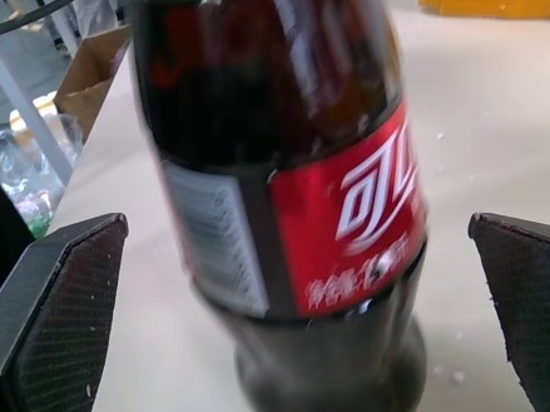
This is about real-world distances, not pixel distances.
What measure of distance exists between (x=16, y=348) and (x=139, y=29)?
0.180 ft

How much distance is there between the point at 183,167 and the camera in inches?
3.27

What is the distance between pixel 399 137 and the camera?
0.301 ft

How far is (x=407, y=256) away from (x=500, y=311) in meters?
0.019

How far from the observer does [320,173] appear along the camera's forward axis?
0.082 meters

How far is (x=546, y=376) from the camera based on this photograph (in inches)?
3.21

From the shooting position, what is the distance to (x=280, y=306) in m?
0.097

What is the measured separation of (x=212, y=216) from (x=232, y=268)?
1.2 centimetres

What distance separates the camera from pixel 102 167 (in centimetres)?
28.3

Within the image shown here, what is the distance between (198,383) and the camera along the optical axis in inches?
6.31

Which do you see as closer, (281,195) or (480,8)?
(281,195)

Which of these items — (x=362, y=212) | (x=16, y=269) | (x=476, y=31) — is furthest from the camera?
(x=476, y=31)

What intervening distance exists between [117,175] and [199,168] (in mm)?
205

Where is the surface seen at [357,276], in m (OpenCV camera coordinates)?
(0.015, 0.013, 0.096)

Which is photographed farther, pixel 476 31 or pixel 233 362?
pixel 476 31

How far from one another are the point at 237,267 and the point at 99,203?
18.4 centimetres

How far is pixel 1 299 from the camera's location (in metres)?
0.063

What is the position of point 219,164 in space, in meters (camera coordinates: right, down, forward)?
(-0.009, -0.007, 0.080)

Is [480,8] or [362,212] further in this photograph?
[480,8]

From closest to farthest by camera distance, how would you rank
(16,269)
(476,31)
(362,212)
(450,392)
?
(16,269)
(362,212)
(450,392)
(476,31)

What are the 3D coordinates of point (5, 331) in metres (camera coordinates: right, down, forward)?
(-0.033, 0.016, 0.058)

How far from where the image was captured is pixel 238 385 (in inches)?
6.23

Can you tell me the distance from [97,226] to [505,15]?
0.306m
